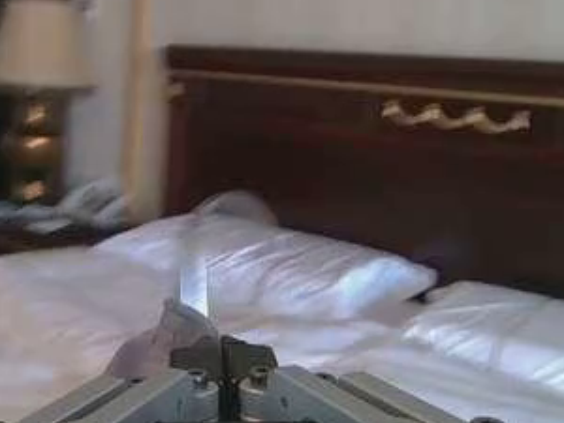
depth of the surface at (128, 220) 2.56 metres
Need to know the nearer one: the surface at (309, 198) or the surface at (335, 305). the surface at (335, 305)
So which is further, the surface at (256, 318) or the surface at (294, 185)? the surface at (294, 185)
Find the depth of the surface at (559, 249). 1.83 metres
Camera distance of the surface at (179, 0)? 2.46 metres
